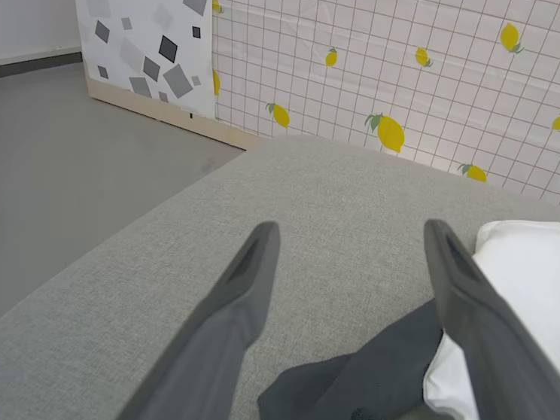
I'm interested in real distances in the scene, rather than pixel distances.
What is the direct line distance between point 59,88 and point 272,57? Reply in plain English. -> The Euclidean distance from point 59,88 to point 272,57 measures 971 mm.
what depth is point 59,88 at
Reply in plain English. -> Point 59,88 sits 1538 mm from the camera.
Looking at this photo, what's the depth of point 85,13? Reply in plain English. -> From the viewpoint of this photo, point 85,13 is 1243 mm away.
